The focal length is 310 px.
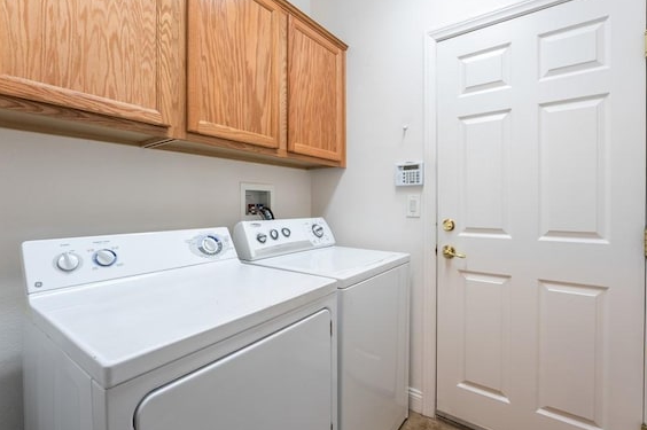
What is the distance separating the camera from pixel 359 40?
2.01m

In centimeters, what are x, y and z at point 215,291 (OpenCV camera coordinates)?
(-34, 24, 98)

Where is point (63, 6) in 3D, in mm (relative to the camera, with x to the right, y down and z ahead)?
(-759, -611, 899)

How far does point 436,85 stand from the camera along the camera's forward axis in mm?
1703

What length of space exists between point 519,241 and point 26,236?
204 centimetres

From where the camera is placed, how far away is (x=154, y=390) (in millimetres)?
619

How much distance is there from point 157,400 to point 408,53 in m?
1.97

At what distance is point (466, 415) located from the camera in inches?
65.4

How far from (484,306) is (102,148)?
1.92 m

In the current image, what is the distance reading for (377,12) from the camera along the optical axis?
1920 millimetres

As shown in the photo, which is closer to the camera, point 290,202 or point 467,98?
point 467,98

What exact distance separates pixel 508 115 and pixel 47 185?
200 cm

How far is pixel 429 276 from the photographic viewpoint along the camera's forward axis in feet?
5.75

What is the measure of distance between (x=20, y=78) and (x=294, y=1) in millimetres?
1832

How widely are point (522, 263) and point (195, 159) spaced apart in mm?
1717

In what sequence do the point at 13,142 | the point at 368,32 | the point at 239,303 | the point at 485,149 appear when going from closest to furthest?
the point at 239,303, the point at 13,142, the point at 485,149, the point at 368,32

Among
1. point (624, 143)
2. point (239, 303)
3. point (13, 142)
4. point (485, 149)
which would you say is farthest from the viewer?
point (485, 149)

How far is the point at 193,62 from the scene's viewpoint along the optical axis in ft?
3.95

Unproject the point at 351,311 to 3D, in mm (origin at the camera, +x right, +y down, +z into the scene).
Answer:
(111, 375, 1204)

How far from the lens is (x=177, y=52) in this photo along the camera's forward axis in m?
1.17

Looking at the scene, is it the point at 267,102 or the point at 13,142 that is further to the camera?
the point at 267,102

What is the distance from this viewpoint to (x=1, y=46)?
2.63 ft

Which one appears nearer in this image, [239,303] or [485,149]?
[239,303]
